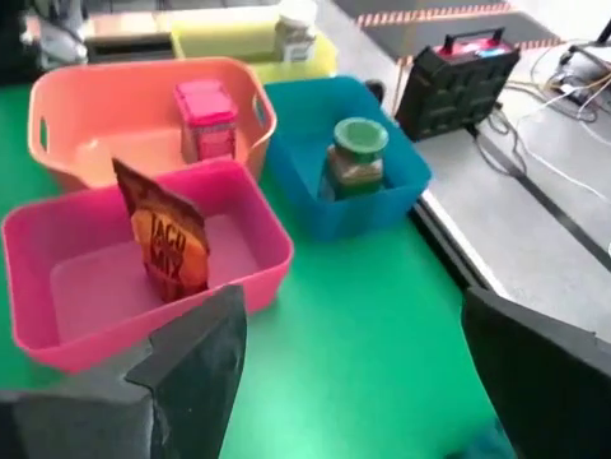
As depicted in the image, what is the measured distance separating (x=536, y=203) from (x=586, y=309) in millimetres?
523

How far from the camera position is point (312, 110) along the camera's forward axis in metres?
0.505

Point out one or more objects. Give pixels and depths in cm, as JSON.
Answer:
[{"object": "green-topped jar", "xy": [355, 153], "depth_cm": 34.1}, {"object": "pink block", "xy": [203, 116], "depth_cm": 37.9}, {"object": "orange bin", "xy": [99, 116], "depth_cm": 44.9}, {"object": "pink bin", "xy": [74, 300], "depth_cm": 33.8}, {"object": "sachet", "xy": [163, 242], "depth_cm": 30.3}, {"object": "blue bin", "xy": [346, 219], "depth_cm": 38.3}]

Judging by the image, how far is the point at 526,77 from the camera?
99.46 inches

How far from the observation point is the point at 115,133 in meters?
0.464

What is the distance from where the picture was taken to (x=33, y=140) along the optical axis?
13.48 inches

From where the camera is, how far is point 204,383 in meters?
0.076

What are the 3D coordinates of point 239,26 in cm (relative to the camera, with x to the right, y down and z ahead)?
(-9.1, -28.3, 57.9)

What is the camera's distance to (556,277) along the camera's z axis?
1.518 meters

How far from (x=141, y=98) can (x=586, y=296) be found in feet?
5.323

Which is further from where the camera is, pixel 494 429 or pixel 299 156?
pixel 299 156

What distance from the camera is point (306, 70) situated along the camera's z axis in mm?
516

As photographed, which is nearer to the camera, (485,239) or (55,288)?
(55,288)

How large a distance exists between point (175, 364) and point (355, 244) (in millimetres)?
354

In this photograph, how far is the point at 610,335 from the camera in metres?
1.371

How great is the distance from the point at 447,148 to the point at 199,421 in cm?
204.9

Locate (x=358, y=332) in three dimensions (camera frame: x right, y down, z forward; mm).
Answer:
(45, 87, 351)

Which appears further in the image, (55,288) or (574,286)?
(574,286)
